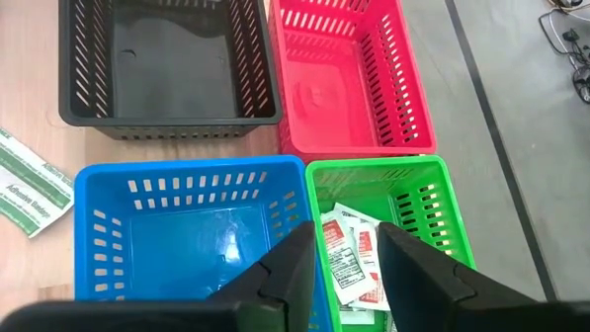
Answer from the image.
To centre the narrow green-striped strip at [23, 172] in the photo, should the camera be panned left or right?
left
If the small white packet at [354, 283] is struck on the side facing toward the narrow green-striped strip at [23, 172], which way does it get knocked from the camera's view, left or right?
right
